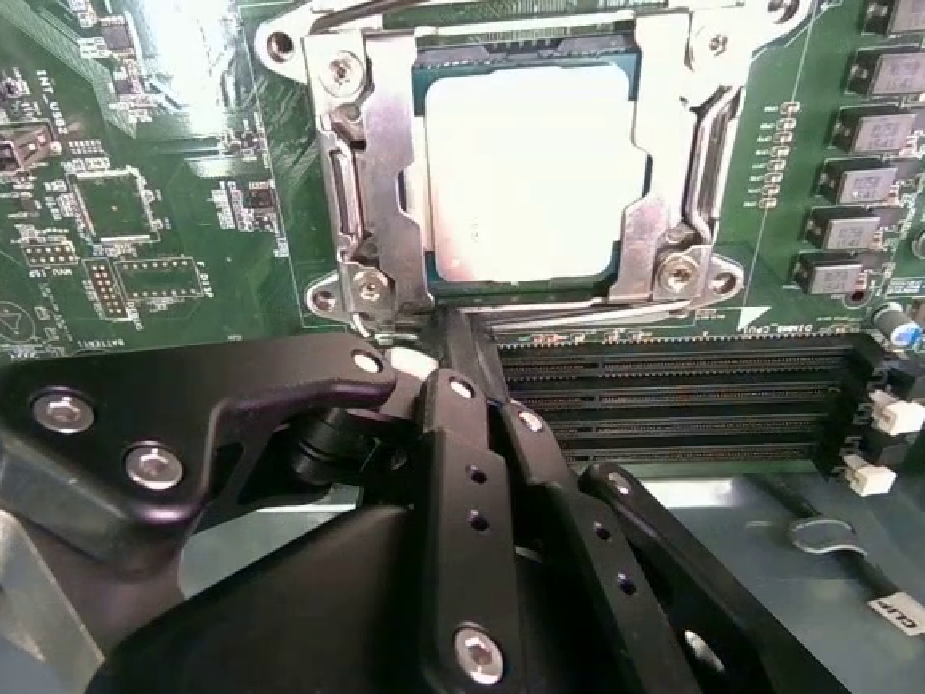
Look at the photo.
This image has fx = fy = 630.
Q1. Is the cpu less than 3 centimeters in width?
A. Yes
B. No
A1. B

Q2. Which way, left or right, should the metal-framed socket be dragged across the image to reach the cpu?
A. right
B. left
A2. A

